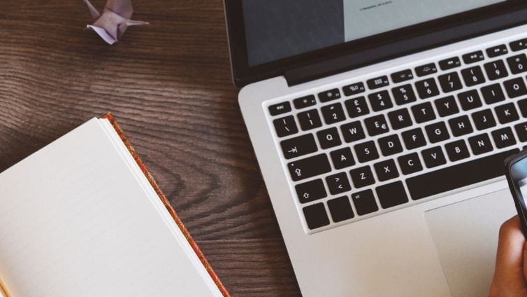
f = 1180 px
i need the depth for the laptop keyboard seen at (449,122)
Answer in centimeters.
91.4cm.

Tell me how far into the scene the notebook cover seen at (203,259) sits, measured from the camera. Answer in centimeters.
87.2cm.

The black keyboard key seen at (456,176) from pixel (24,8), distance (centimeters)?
37.1cm.

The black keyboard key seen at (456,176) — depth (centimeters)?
90.2cm.

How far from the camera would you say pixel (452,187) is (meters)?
0.900m.

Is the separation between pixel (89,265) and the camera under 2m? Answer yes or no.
Yes.

